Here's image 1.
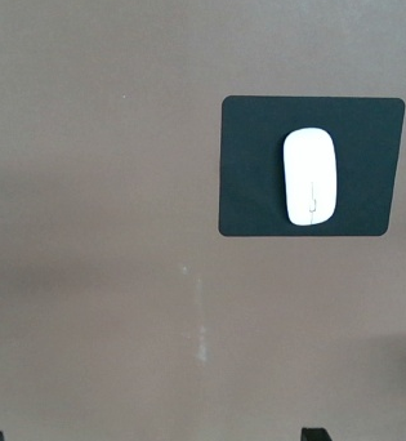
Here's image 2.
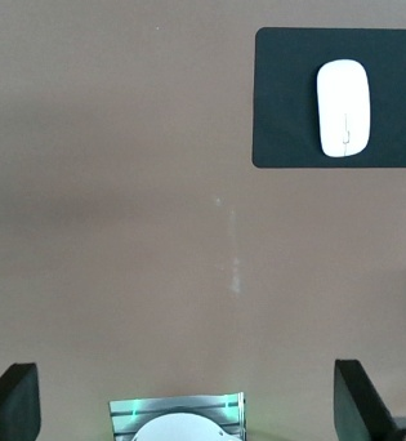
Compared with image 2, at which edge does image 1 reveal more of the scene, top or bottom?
top
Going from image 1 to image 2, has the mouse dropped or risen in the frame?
risen
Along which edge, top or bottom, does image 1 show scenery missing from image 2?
top
